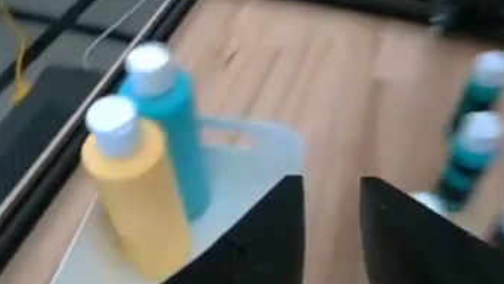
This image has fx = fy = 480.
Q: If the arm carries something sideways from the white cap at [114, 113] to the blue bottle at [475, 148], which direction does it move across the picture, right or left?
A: right
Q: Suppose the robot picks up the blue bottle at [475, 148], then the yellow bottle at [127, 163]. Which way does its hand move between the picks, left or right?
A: left
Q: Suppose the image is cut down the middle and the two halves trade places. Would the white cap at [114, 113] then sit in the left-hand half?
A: no
